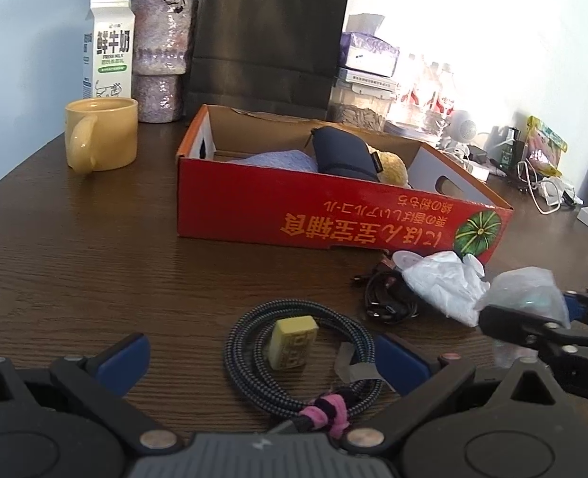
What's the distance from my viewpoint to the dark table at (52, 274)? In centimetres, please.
The camera is 21.5 centimeters from the dark table at (52, 274).
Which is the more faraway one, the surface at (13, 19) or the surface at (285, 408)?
The more distant is the surface at (13, 19).
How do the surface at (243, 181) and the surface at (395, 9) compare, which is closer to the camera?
Pretty sure it's the surface at (243, 181).
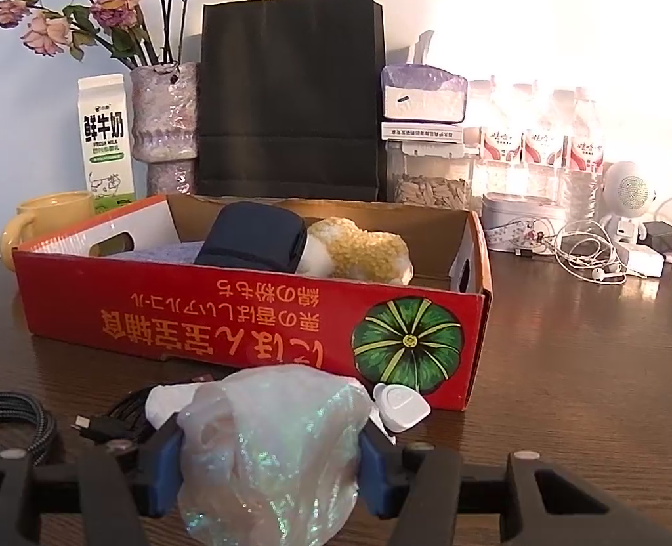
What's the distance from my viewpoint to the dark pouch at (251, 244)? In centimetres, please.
The camera is 34.2 centimeters from the dark pouch at (251, 244).
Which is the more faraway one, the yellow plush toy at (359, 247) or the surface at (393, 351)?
The more distant is the yellow plush toy at (359, 247).
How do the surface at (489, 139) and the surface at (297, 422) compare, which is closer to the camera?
Pretty sure it's the surface at (297, 422).
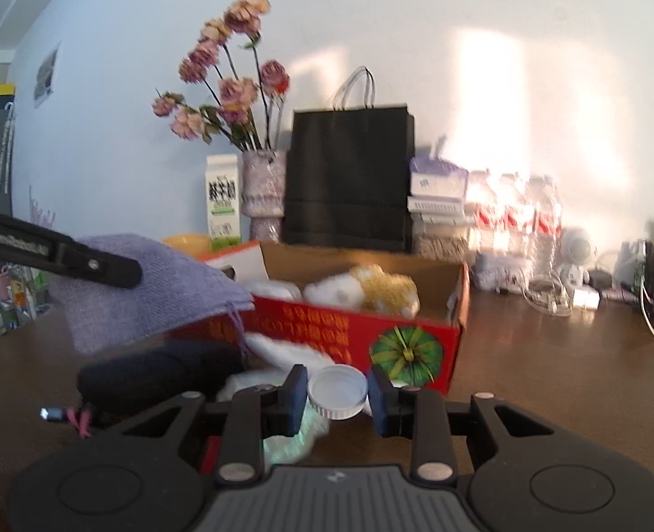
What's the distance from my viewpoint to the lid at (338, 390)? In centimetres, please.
The camera is 12.6 centimeters from the lid at (338, 390).
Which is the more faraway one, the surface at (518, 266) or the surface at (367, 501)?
The more distant is the surface at (518, 266).
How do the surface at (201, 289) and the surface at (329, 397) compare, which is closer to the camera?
Pretty sure it's the surface at (329, 397).
